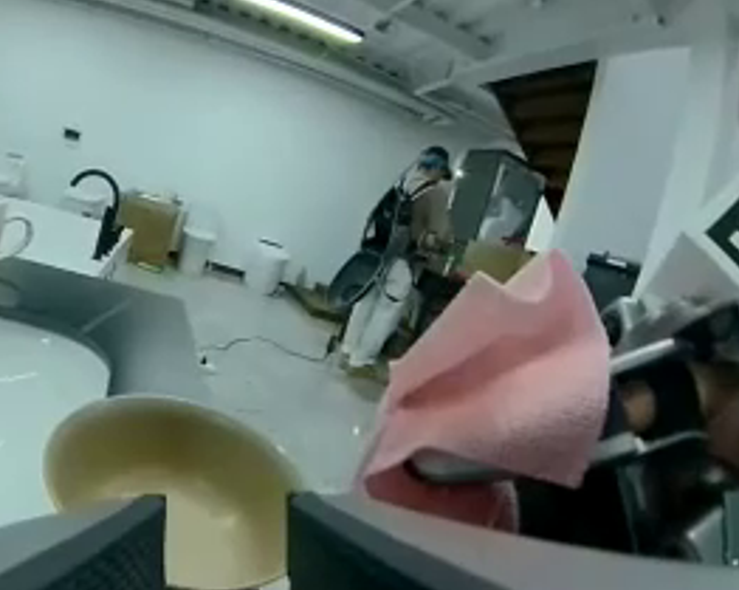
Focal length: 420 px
Question: How much farther from the camera is the surface at (300, 306) than the surface at (252, 323), in metres?
Answer: Roughly 1.18m

Question: The surface at (387, 94) closer than the surface at (353, 7)? True or false?
Answer: False

Question: Quick check: how far is the surface at (331, 145) from the surface at (252, 323), in metres?
Answer: Roughly 2.36m

Question: What distance is the surface at (83, 18) from the camera at, in metres?
Answer: Roughly 3.11m

Question: What's the distance from my viewpoint to the surface at (331, 145), in metres?
Answer: Roughly 4.54m

Question: Give the depth of the surface at (421, 94) relative to the camera. Report lengths in metres.
Answer: Roughly 4.45m

Question: Now find how far the surface at (83, 18) is from the surface at (421, 94). Report lengths in metres.
Answer: Roughly 3.63m

